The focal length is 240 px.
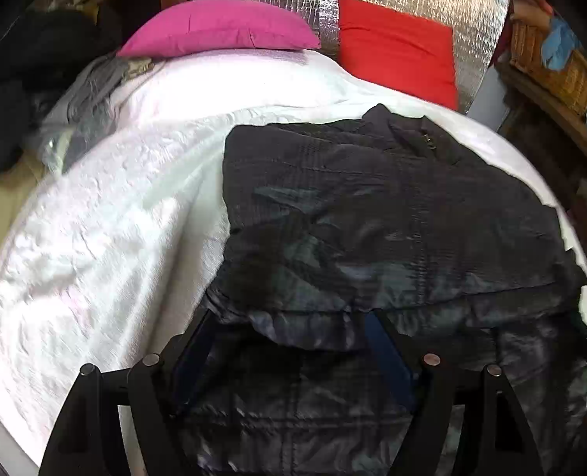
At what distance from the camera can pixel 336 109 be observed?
36.4cm

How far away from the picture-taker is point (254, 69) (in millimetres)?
346

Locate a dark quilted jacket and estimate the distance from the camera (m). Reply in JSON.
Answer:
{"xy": [368, 223], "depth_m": 0.157}

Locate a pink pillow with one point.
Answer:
(216, 30)

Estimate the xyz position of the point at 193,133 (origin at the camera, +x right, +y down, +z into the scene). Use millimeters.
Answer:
(-139, -148, 294)

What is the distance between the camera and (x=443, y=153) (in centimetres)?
27.8

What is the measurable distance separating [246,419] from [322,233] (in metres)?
0.12

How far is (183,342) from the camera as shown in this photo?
0.08 metres

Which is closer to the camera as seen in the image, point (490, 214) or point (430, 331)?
point (430, 331)

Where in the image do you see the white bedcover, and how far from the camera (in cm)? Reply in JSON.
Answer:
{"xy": [107, 234], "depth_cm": 19.3}

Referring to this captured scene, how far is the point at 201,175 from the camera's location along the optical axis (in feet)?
0.80

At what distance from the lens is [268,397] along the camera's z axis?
0.389ft

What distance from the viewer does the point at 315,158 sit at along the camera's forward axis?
0.651 feet

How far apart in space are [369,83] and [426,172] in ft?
1.24

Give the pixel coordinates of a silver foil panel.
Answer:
(473, 24)

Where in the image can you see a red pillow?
(399, 55)

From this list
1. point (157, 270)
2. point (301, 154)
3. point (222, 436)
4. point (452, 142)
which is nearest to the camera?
point (222, 436)

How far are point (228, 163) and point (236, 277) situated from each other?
109mm

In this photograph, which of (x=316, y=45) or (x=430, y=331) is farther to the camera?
(x=316, y=45)

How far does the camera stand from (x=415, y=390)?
59mm

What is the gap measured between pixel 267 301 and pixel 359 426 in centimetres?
9.8

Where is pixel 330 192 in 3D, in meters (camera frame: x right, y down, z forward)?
(0.026, -0.032, 0.168)
